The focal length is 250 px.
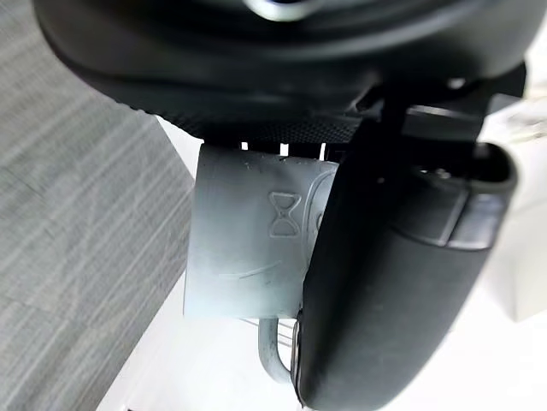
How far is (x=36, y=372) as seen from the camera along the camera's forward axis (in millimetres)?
706

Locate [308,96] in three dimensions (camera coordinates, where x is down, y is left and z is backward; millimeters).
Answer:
(-22, -4, -48)

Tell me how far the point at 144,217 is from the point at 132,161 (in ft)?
0.669

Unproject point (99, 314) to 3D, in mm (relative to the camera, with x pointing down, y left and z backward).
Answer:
(332, 626, -855)

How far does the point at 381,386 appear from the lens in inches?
2.41

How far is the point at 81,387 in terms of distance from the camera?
849 millimetres

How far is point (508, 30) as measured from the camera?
0.130 ft

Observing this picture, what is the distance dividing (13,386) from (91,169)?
0.623m

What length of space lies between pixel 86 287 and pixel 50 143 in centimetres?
43.7

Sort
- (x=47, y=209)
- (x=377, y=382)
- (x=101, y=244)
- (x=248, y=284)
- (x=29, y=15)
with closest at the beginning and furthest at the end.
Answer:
(x=377, y=382) < (x=248, y=284) < (x=29, y=15) < (x=47, y=209) < (x=101, y=244)

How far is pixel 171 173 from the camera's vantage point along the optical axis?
1000mm

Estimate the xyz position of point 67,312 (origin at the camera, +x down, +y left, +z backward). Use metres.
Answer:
(0.289, 0.654, -0.760)

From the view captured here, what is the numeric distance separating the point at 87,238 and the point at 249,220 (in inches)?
35.28

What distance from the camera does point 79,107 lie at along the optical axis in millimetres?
669

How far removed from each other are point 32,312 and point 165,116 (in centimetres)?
93.4

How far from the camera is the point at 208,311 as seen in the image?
3.48 inches

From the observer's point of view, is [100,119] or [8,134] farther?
[100,119]

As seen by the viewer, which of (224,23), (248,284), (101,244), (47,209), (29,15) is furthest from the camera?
(101,244)

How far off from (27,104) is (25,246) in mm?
339

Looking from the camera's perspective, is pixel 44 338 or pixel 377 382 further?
pixel 44 338

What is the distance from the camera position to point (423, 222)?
4.4 cm

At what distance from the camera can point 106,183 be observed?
78.1 cm

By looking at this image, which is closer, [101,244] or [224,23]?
[224,23]
